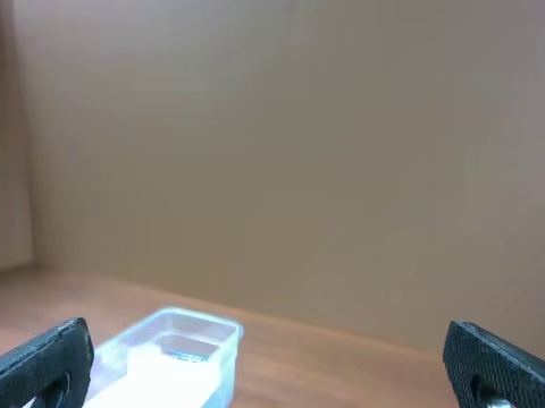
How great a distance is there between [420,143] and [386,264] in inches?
8.05

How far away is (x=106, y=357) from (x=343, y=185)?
1.382 ft

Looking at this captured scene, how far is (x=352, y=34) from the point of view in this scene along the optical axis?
568 mm

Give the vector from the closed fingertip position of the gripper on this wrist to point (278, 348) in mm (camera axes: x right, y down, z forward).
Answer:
(9, 205, 515)

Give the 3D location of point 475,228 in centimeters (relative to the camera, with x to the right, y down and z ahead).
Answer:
(30.4, 3.7, 54.5)

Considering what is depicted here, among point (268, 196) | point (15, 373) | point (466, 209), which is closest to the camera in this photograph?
point (15, 373)

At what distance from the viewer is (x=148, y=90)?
0.753 metres

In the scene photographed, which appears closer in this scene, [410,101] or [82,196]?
[410,101]

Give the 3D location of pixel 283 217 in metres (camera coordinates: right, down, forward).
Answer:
(0.020, 0.024, 0.675)

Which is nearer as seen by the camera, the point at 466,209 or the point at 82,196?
the point at 466,209

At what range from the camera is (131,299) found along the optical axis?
78.4cm

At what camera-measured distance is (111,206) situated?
856 millimetres

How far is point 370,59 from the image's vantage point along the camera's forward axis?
0.563 m

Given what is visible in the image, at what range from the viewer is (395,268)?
60.5cm

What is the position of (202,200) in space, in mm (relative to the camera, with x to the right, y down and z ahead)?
(-140, -8, 744)

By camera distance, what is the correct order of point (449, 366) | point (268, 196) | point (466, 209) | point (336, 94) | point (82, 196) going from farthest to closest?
point (82, 196) > point (268, 196) > point (336, 94) > point (466, 209) > point (449, 366)

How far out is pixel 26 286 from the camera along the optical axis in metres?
0.839

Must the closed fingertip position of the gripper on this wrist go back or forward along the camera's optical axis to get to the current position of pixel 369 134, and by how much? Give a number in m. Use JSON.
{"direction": "forward", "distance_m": 0.489}

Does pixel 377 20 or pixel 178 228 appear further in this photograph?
pixel 178 228

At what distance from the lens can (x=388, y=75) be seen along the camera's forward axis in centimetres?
55.6

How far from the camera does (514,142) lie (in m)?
0.504

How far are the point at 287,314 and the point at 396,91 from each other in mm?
443

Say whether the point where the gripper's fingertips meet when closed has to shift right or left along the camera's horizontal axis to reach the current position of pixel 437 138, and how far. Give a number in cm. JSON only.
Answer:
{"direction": "right", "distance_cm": 24.6}

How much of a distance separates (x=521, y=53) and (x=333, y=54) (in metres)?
0.261

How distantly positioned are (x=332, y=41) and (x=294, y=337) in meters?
0.502

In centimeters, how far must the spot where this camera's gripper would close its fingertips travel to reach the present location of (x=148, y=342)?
44.7

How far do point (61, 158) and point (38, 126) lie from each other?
0.106 metres
